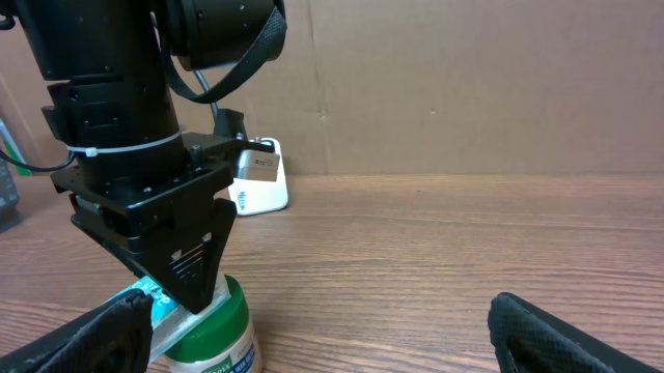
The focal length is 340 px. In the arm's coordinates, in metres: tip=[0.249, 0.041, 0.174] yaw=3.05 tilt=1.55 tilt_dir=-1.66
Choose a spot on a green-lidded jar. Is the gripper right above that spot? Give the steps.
Green-lidded jar: pixel (218, 348)
Where the gripper would land: below the picture
Offset right in the picture ~ -0.087 m
Offset up in the picture ~ 0.086 m
Picture right, in the arm's axes = (cos(yaw), sin(yaw)) = (cos(3.05), sin(3.05)) = (-0.996, 0.091)
Picture up, in the arm's axes = (-sin(yaw), cos(yaw)) = (-0.091, -0.996)
Move = offset right * picture right + offset up * picture up = -0.087 * (-0.996, 0.091) + 0.086 * (-0.091, -0.996) = (0.079, -0.094) m
Target = tip + move = (0.249, 0.041) + (0.079, -0.094) = (0.328, -0.053) m
Length of the move = sqrt(0.079**2 + (-0.094)**2) = 0.123 m
Lined up (within 0.02 m)? 0.123 >= 0.02, so no
